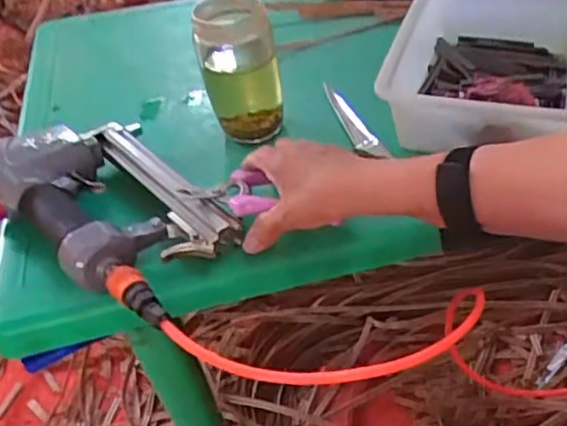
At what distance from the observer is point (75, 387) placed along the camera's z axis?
114.6 centimetres

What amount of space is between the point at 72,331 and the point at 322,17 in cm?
70.4

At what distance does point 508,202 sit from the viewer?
42.8 centimetres

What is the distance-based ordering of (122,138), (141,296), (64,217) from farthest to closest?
(122,138), (64,217), (141,296)

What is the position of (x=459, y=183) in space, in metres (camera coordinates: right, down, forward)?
(0.131, -0.023, 0.471)

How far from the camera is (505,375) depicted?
1.018 meters

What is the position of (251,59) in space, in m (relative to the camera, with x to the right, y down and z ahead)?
(-0.031, -0.160, 0.697)

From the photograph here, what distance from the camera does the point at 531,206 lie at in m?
0.418

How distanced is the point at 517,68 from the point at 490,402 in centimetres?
51.6

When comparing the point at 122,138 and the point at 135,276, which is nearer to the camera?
the point at 135,276

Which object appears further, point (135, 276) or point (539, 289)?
point (539, 289)

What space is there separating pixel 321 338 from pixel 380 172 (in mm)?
675

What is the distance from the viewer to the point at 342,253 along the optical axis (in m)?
0.587

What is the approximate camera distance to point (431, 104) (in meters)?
0.603

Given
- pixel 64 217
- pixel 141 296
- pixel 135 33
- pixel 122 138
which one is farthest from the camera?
pixel 135 33

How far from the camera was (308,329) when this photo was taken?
1.140m

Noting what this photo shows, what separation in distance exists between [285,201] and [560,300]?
2.531 feet

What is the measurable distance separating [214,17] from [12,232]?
304 millimetres

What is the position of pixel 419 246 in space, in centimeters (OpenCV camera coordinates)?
(12.7, 3.1, 59.0)

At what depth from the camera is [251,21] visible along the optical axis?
0.695 metres

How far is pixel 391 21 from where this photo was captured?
1063 mm

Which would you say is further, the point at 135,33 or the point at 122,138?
the point at 135,33

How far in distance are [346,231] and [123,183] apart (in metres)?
0.236
